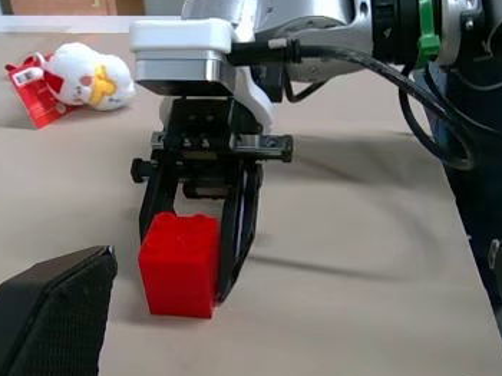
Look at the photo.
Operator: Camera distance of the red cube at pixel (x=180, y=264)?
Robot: 9.9 in
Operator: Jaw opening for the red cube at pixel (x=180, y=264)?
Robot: 1.4 in
